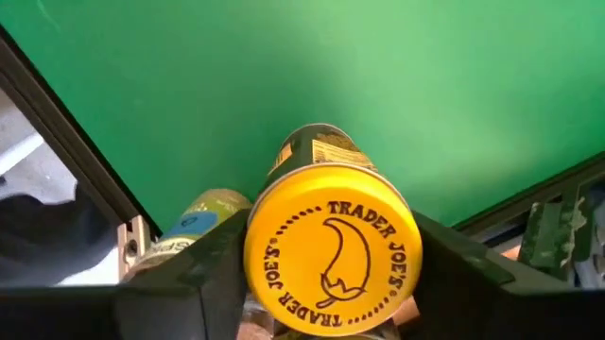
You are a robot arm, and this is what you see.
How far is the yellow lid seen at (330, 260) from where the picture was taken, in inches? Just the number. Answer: 3.0
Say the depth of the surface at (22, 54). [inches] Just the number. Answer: 6.5
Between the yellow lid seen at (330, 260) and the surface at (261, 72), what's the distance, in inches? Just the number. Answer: 4.9
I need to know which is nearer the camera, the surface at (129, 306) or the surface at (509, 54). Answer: surface at (129, 306)
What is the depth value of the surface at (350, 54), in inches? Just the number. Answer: 6.6
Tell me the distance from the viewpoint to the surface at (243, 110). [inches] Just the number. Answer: 6.9
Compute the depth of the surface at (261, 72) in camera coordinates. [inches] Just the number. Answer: 6.7
